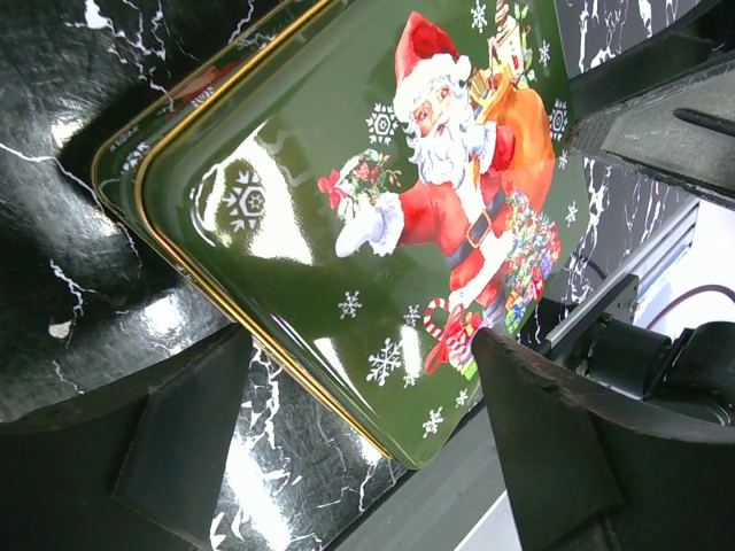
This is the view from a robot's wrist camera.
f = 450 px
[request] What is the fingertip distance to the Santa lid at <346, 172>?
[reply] The Santa lid at <346, 172> lies roughly 5.6 centimeters from the fingertips.
